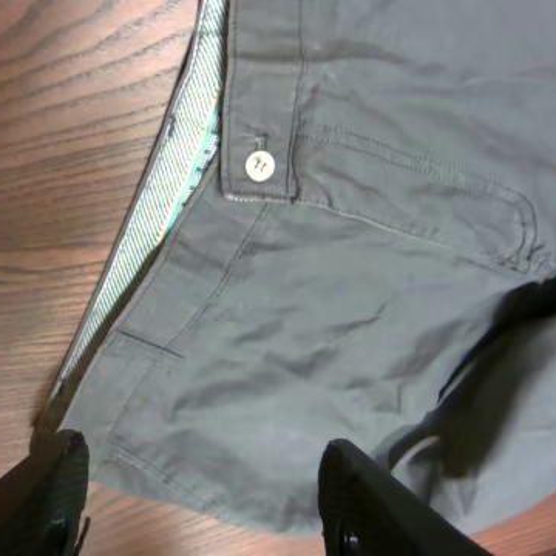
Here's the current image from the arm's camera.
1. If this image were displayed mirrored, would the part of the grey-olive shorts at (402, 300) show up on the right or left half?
Left
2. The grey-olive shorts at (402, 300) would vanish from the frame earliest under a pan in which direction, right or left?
Left
